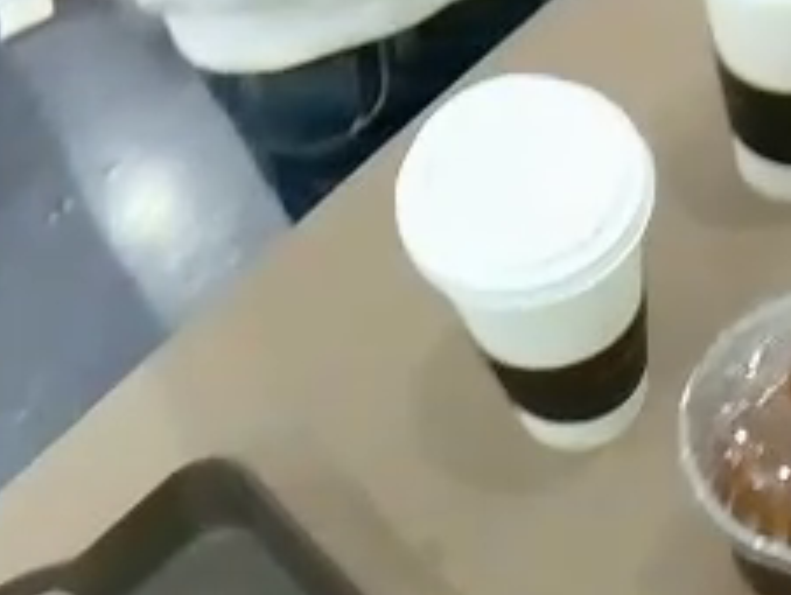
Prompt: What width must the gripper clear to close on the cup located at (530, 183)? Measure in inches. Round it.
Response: 3 in.

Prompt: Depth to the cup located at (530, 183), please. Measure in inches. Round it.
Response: 17 in.

